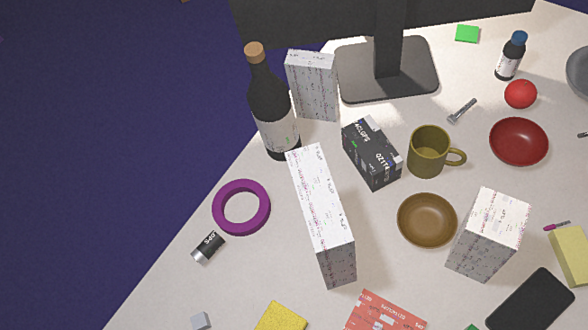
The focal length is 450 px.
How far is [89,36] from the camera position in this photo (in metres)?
2.36

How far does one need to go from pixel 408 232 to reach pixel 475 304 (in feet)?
0.55

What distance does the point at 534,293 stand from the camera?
2.475 ft

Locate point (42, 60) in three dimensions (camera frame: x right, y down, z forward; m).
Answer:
(-1.246, -0.521, 2.323)

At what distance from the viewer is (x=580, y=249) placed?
755 millimetres

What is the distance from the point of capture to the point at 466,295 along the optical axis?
30.58 inches

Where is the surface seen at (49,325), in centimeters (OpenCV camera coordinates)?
(-87.4, 57.7, 168.4)

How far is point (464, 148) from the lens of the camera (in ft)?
2.98

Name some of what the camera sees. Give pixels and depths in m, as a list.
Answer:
- box [488, 235]: 0.621 m
- block [575, 256]: 0.751 m

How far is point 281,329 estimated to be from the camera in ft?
2.53

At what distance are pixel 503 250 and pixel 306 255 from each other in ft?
1.17

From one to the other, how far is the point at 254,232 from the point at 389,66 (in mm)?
453

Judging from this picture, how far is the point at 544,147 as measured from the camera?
0.86m

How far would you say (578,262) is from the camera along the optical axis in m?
0.75
